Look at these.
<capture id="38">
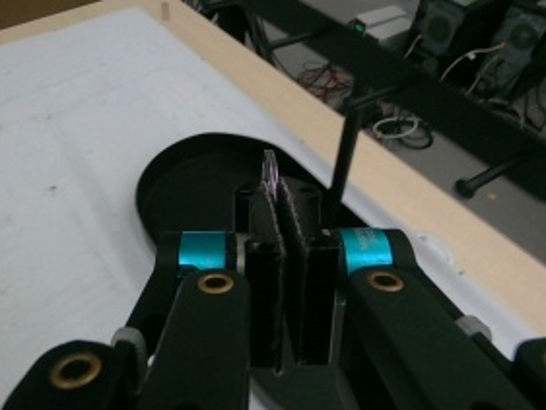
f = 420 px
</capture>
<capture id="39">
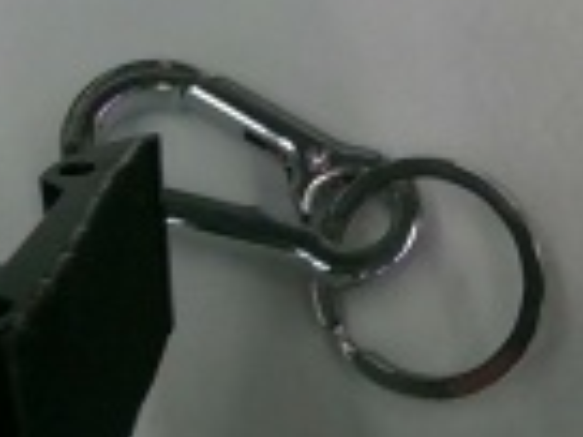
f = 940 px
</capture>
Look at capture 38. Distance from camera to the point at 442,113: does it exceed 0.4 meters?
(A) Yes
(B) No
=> (B)
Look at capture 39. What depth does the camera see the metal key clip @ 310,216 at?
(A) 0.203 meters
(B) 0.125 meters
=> (B)
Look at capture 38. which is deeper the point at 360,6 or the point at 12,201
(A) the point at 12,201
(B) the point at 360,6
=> (B)
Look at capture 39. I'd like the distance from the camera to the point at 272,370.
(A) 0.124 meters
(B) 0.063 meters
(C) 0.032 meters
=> (A)
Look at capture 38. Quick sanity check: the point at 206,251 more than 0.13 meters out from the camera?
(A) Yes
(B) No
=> (B)
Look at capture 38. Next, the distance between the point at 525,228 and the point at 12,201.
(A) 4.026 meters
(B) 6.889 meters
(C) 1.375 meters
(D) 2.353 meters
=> (C)
